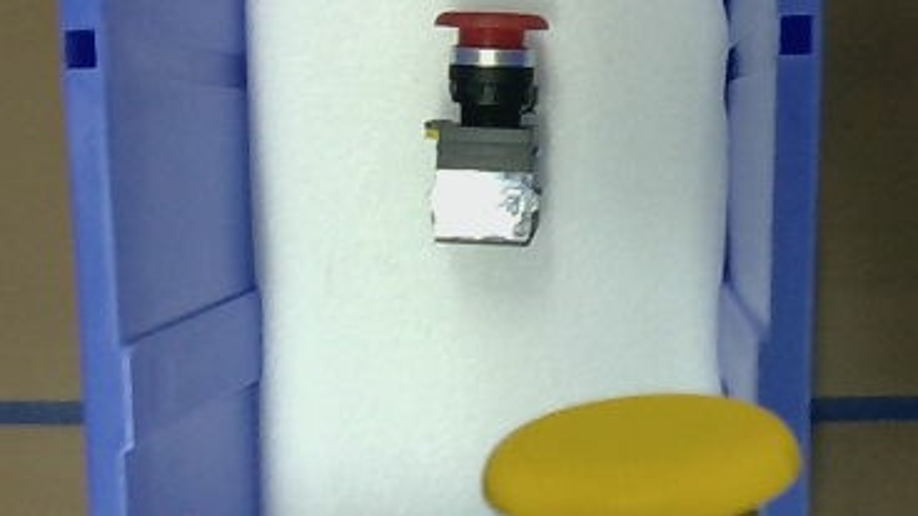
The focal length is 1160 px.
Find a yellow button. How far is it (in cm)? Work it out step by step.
Location: (634, 464)
Edges: (484, 486), (796, 447)
Span in the image = √((796 - 484)² + (486 - 447)²) = 314 px
True span ≈ 4.0 cm
Distance from the camera = focal length × true span / span in the image = 1160 × 4.0 / 314 = 14.8 cm
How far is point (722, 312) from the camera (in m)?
0.414
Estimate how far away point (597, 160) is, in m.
0.419
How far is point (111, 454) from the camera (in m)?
0.323
